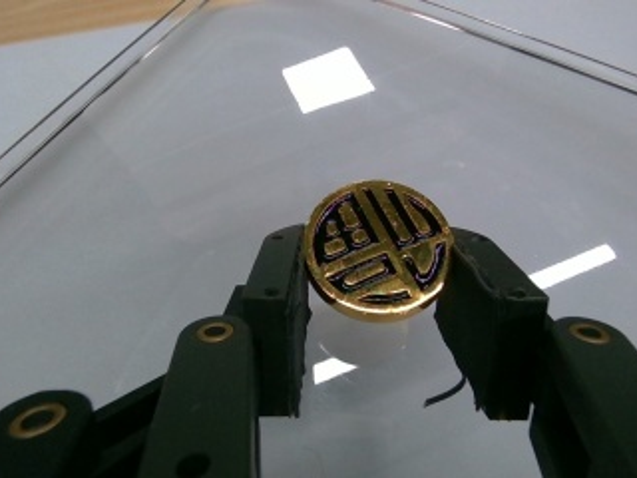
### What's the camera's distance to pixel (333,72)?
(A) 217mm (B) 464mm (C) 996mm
A

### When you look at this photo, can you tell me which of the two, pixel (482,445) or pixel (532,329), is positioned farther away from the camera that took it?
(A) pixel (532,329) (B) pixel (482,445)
B

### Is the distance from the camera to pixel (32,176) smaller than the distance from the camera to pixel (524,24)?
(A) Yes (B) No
A

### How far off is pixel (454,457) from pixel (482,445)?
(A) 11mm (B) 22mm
A

